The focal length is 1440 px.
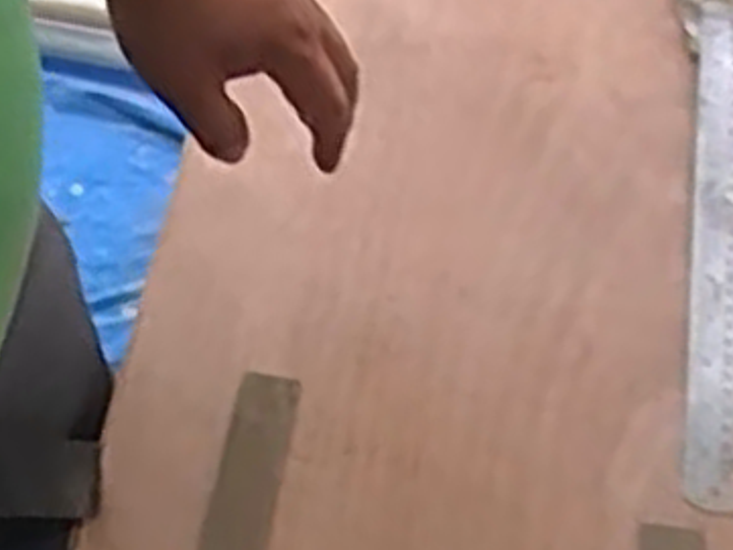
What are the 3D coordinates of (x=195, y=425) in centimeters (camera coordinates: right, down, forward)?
(-8.1, 7.1, 67.6)

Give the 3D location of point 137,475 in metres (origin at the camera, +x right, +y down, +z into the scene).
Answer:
(-0.106, 0.093, 0.658)

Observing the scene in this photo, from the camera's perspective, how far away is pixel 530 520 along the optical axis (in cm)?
66.8

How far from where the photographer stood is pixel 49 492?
0.547m

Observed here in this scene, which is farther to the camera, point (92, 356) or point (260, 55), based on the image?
point (92, 356)

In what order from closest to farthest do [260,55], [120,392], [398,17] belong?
1. [260,55]
2. [120,392]
3. [398,17]

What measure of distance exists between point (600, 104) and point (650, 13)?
0.277 feet

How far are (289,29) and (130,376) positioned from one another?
0.643 feet

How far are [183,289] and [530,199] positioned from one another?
0.190 metres

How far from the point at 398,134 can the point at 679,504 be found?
0.827 ft

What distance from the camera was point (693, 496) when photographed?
680 mm

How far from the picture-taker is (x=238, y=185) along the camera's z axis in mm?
760

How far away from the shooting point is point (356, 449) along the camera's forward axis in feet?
2.243

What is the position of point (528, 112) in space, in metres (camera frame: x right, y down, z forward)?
(0.089, -0.090, 0.811)

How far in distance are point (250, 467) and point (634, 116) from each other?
30.3 cm

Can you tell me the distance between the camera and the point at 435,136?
2.634ft

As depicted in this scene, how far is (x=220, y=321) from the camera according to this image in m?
0.715

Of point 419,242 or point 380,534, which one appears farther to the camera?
point 419,242

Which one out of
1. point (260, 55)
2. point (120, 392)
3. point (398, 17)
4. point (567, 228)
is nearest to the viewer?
point (260, 55)

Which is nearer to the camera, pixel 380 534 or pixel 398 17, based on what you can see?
pixel 380 534

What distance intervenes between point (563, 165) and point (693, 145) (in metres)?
0.074

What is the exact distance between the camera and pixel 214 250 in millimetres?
740

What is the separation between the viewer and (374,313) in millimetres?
725
